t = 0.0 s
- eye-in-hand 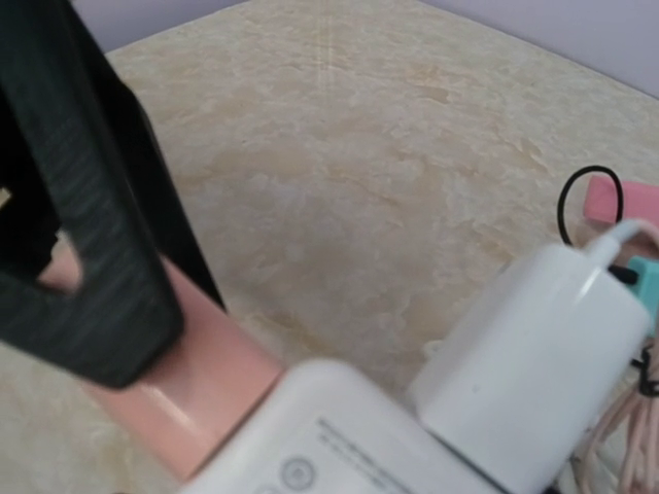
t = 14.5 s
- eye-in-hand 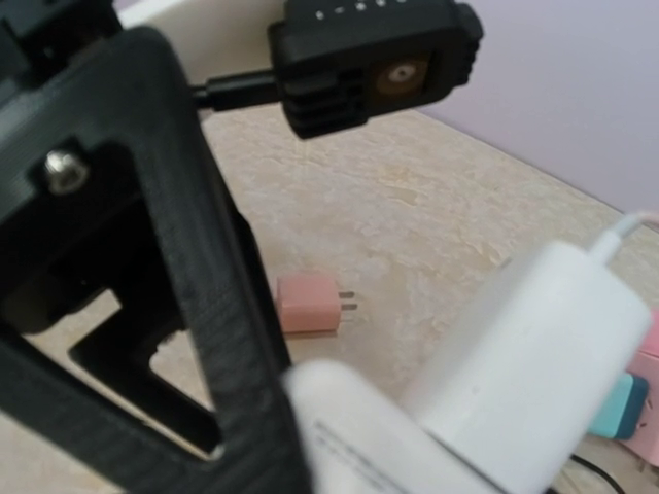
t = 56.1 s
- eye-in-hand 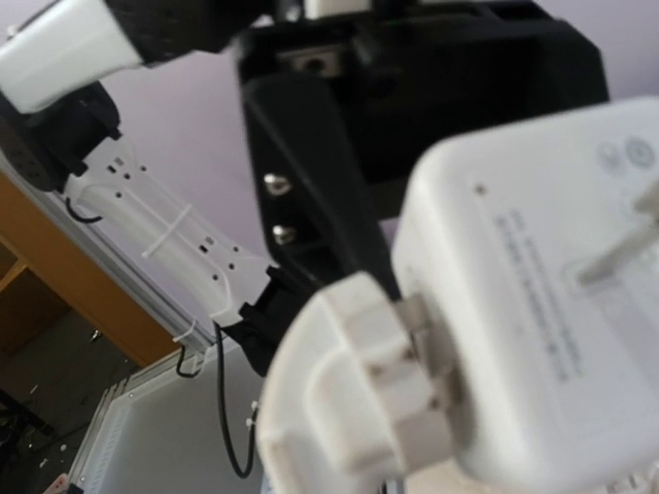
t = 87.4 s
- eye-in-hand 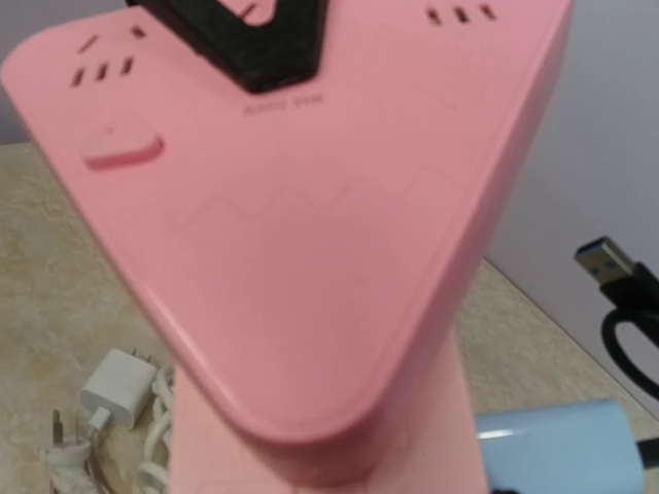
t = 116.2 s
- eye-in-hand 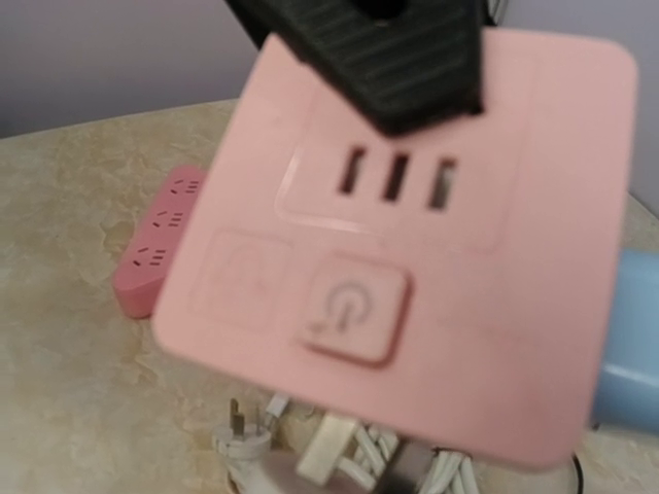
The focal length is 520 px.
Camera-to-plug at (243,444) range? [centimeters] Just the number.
27.7
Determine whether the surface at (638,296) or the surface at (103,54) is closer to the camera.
surface at (638,296)
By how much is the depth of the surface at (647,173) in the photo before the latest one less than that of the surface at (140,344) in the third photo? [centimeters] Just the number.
120.1
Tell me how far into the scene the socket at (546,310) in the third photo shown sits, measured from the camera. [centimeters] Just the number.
7.0
